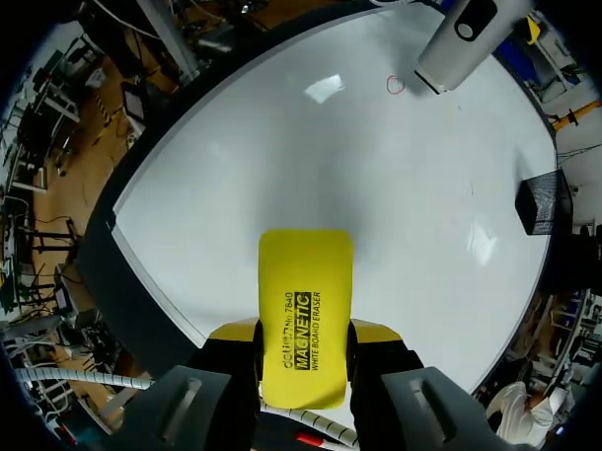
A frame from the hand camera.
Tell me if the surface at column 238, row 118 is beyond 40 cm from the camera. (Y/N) N.
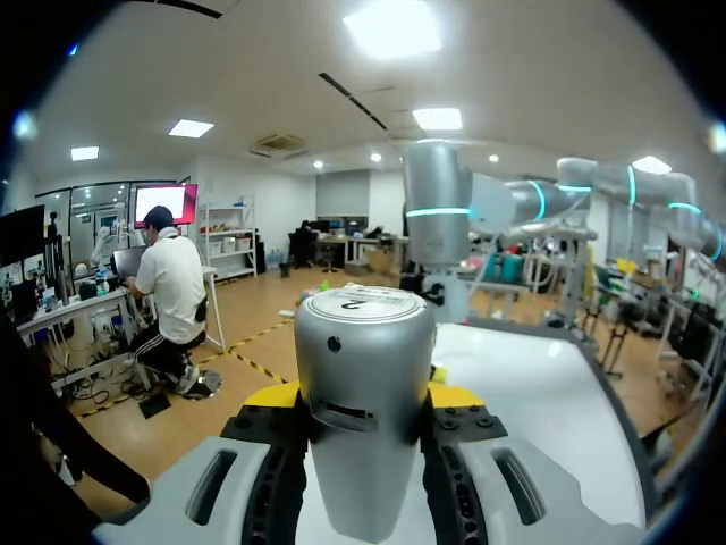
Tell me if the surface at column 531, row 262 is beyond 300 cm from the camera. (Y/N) Y.
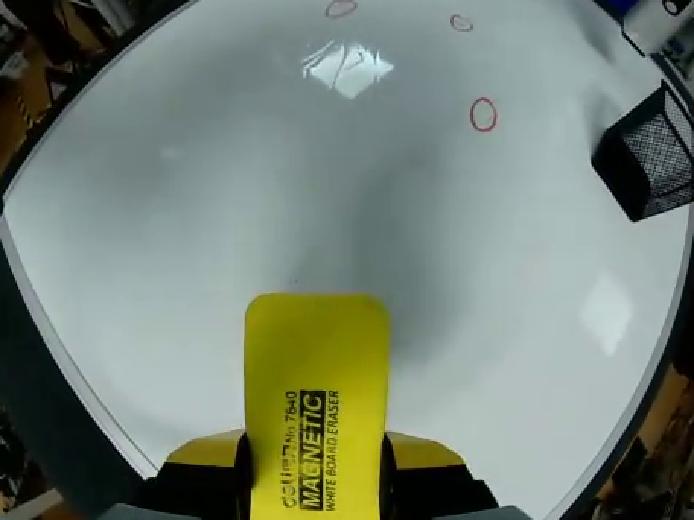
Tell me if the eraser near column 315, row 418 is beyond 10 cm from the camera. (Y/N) N.
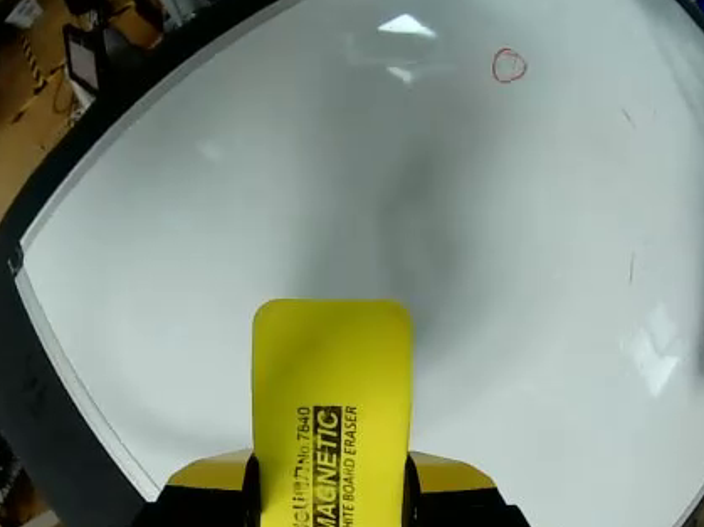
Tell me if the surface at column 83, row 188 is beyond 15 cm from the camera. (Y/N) Y.
